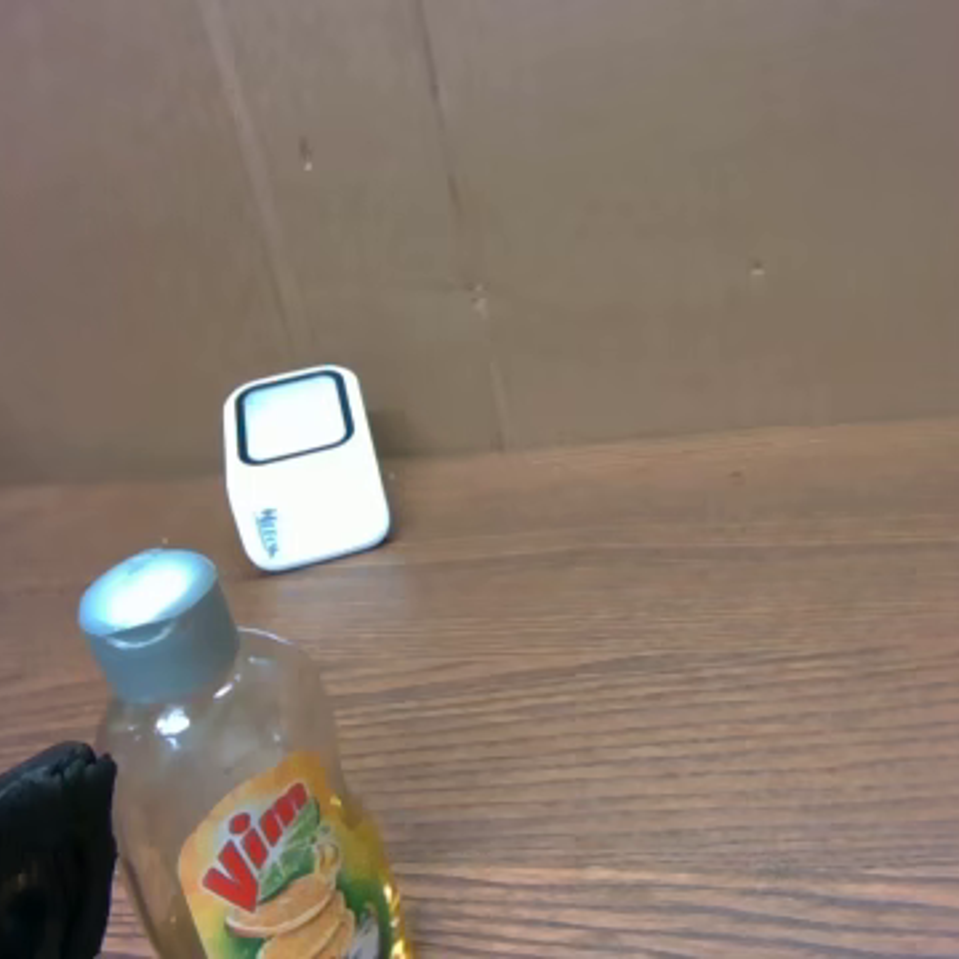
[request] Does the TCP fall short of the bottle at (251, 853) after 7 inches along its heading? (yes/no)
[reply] No.
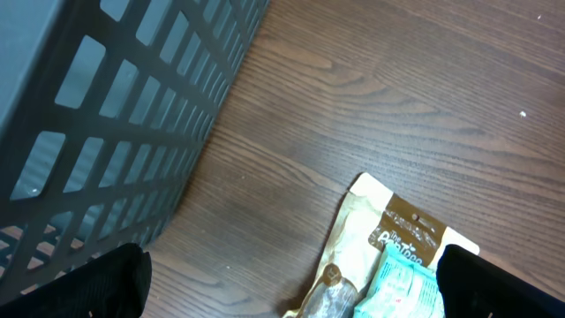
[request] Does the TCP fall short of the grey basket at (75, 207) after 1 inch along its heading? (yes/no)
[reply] Yes.
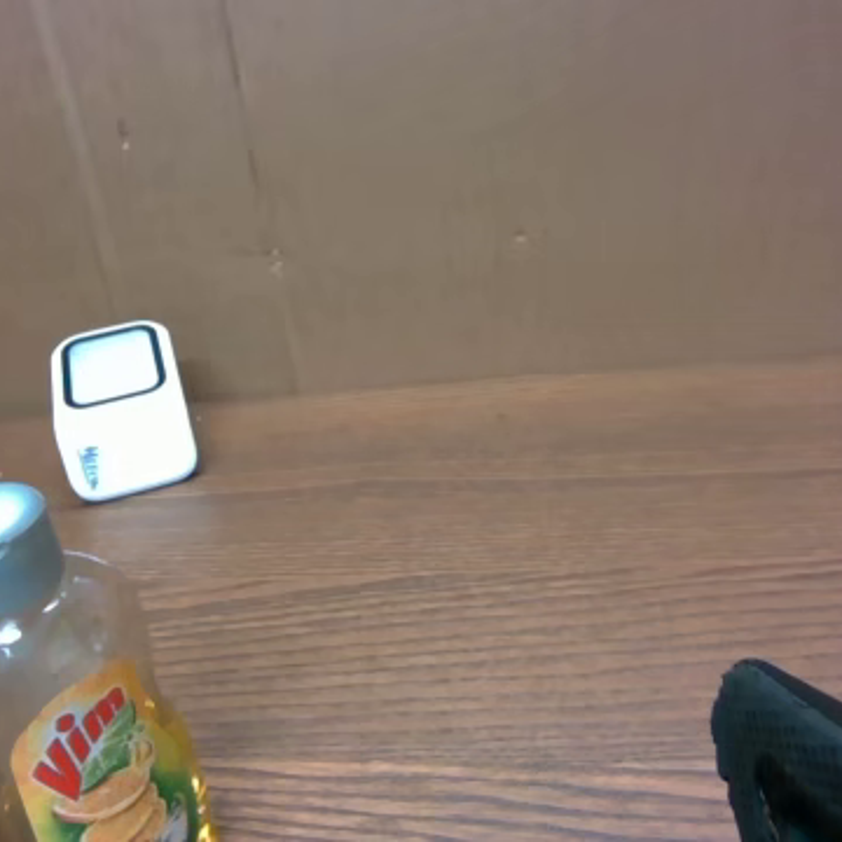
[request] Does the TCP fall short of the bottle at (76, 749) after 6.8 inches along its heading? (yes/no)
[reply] No.
